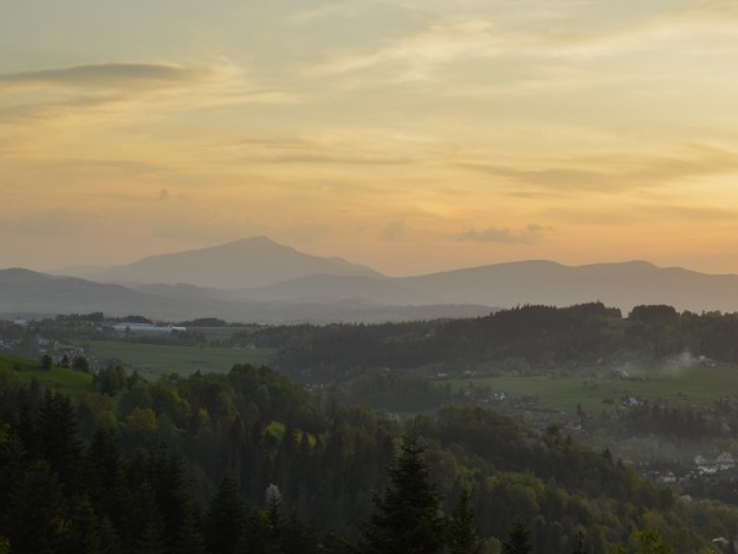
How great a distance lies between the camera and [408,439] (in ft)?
134

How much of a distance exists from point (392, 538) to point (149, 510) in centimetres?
4251

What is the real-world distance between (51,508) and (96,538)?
4535mm

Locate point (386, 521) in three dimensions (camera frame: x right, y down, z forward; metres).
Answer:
(0.61, 8.63, 37.85)

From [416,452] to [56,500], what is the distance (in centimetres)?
2603

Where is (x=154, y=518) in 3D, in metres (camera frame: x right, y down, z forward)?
(-15.08, 16.96, 76.27)

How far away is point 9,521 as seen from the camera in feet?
162

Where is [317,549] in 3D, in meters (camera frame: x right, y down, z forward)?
(-3.62, 19.37, 76.45)

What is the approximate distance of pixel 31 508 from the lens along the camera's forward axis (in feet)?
163

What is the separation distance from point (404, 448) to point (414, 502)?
2.36m

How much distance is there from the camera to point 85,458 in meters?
77.7

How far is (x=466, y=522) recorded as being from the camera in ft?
142

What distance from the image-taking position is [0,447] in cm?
7341

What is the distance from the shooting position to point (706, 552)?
146 ft

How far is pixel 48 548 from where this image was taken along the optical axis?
48781mm

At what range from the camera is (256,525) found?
3136 inches

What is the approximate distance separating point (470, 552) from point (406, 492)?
232 inches

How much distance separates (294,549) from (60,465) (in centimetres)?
1785
